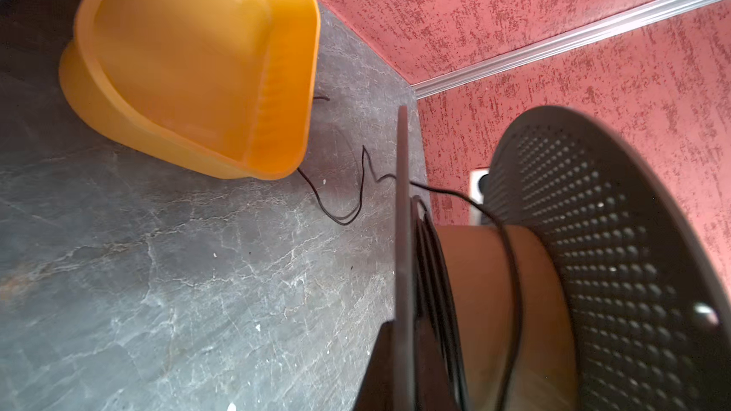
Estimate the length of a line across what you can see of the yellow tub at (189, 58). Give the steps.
Physical size ≈ 19.4 cm
Edge pixels: (75, 30), (316, 56)
Apparent size = √((316 - 75)² + (56 - 30)²) = 242 px
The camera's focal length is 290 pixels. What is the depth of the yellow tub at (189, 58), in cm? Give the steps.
Depth = focal length · physical size / apparent size = 290 · 19.4 / 242 = 23.2 cm
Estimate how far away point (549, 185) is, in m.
0.124
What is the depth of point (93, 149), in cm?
19.1
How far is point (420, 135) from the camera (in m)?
0.818
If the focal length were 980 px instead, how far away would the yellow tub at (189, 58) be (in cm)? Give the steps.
Depth = focal length · physical size / apparent size = 980 · 19.4 / 242 = 78.6 cm
